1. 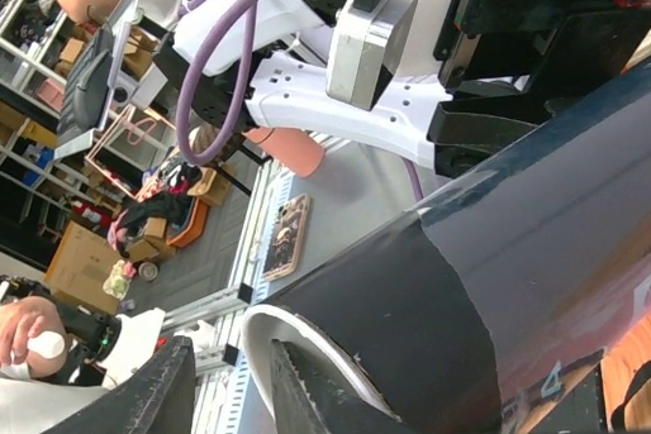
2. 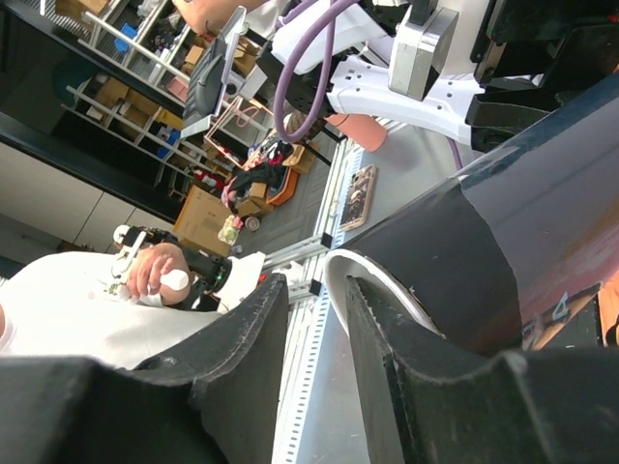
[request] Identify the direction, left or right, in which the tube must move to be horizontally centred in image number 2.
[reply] left
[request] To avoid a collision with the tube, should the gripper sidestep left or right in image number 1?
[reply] left
